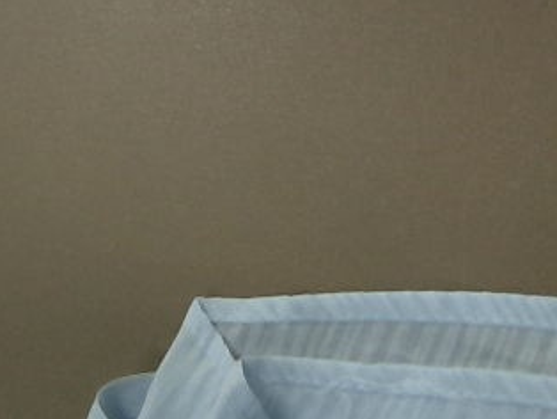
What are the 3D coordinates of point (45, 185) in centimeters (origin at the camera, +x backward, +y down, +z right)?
(-24.9, -0.7, -7.2)

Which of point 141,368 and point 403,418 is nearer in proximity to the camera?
point 403,418

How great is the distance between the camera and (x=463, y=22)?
0.22 m

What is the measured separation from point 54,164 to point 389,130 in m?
0.10

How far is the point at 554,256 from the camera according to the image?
8.32 inches

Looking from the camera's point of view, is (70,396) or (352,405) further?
(70,396)

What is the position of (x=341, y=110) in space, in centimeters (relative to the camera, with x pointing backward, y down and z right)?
(-22.7, -2.7, 1.7)

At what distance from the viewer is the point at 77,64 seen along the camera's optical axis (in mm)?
249

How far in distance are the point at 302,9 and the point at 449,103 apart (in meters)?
0.05

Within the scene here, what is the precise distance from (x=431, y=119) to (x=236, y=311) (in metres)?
0.07

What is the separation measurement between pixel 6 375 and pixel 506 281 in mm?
146

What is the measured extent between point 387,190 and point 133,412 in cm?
9.4

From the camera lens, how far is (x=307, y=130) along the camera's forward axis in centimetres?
22.9

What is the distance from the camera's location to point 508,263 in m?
0.21

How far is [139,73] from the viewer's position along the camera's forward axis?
244mm

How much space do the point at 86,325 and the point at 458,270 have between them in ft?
0.35

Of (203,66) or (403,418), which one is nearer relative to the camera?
(403,418)

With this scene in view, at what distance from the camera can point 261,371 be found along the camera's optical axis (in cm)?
22.5

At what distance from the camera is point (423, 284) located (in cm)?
21.9

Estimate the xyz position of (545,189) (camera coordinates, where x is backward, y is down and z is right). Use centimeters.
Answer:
(-21.3, -0.5, 6.6)

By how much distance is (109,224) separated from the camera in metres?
0.24
